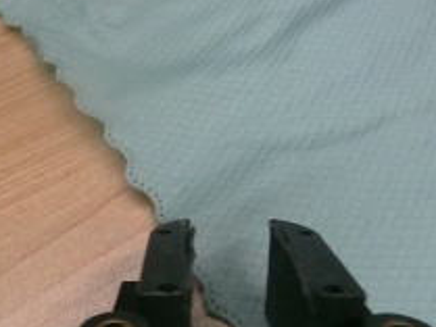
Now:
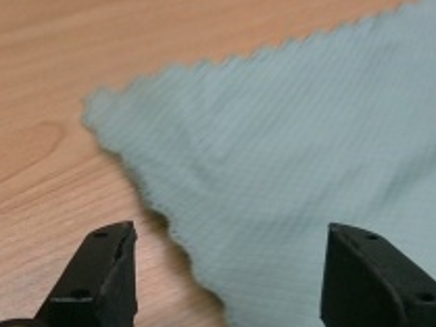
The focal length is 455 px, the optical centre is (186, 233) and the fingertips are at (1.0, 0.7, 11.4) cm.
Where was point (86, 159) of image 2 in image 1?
out of view
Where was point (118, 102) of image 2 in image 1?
out of view
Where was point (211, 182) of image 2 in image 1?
[108, 43]
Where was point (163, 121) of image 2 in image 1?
[65, 0]
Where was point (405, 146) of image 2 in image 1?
out of view
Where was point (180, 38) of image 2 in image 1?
out of view
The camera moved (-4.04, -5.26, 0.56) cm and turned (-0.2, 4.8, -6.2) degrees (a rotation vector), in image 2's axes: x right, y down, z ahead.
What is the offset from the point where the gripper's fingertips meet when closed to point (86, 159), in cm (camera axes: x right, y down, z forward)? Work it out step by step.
In image 1: out of view, so can't triangulate
Depth by eye: about 14.6 cm
Right of the camera = (x - centre x) * depth / focal length = (86 - 186) * 14.6 / 455 = -3.2 cm
Down from the camera = (y - centre y) * depth / focal length = (159 - 233) * 14.6 / 455 = -2.4 cm
Offset = (right, down, depth) - fingertips = (-3.2, -2.4, 14.6) - (1.0, 0.7, 11.4) = (-4.2, -3.1, 3.2) cm
Is that point where the fingertips would close? no
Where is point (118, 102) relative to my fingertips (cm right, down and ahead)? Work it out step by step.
In image 1: out of view, so can't triangulate
Depth by eye: about 15.9 cm
Right of the camera = (x - centre x) * depth / focal length = (118 - 186) * 15.9 / 455 = -2.4 cm
Down from the camera = (y - centre y) * depth / focal length = (102 - 233) * 15.9 / 455 = -4.6 cm
Offset = (right, down, depth) - fingertips = (-2.4, -4.6, 15.9) - (1.0, 0.7, 11.4) = (-3.4, -5.3, 4.5) cm
Is that point where the fingertips would close? no
